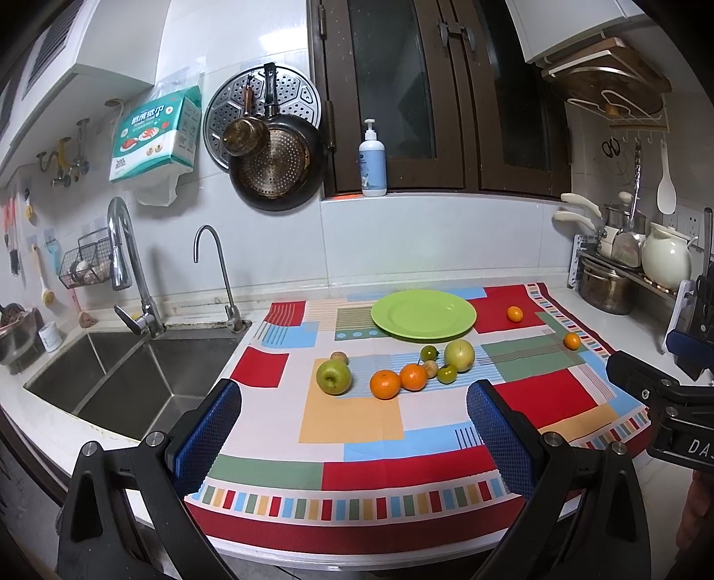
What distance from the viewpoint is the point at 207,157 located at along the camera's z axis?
53.0cm

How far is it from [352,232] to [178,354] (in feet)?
1.641

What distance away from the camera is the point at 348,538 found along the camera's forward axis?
18.2cm

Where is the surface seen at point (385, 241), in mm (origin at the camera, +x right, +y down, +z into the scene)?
(74, -144, 629)

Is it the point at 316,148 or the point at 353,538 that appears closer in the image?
the point at 353,538

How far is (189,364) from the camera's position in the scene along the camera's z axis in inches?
19.71

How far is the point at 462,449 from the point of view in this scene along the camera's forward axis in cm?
26.4

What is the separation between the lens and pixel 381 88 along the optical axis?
0.539 m

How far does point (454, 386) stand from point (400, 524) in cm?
22.0

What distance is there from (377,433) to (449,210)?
514 mm

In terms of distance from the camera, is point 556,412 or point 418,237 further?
point 418,237

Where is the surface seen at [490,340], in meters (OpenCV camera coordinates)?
(0.254, 0.070, 0.462)

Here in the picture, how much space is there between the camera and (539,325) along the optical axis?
484mm

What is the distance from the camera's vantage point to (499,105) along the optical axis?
0.533m

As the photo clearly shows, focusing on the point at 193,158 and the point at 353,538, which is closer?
the point at 353,538

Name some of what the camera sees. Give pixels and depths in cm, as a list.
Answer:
- patterned cloth (352, 420): 32.9 cm

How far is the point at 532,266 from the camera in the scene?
25.58 inches

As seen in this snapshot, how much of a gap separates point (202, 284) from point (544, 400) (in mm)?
797
